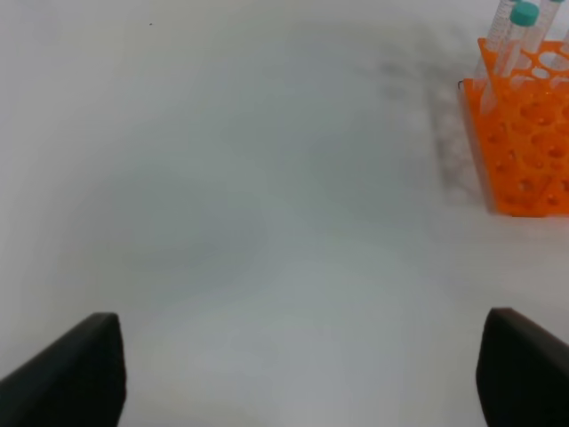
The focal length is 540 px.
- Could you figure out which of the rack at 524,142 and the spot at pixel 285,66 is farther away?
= spot at pixel 285,66
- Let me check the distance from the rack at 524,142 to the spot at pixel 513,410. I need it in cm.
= 41.6
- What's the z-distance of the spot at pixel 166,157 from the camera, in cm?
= 51.0
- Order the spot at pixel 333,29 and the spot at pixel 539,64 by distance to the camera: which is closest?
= spot at pixel 539,64
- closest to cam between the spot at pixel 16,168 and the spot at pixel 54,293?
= spot at pixel 54,293
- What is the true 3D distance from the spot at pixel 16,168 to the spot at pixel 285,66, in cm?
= 29.3
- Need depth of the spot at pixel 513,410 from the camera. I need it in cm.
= 9.0
